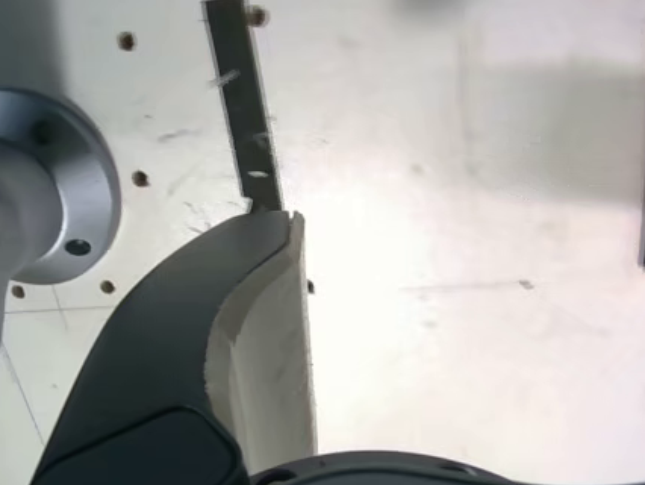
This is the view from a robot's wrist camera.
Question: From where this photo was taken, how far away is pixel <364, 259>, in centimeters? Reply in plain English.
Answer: The camera sees pixel <364, 259> at a depth of 30.9cm.

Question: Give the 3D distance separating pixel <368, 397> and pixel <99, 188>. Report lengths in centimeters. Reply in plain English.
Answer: The real-world distance between pixel <368, 397> and pixel <99, 188> is approximately 18.8cm.

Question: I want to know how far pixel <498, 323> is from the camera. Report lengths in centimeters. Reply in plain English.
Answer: Relative to the camera, pixel <498, 323> sits at a depth of 31.3cm.

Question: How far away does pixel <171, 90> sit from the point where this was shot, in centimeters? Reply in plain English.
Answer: The photo places pixel <171, 90> at a depth of 28.8cm.

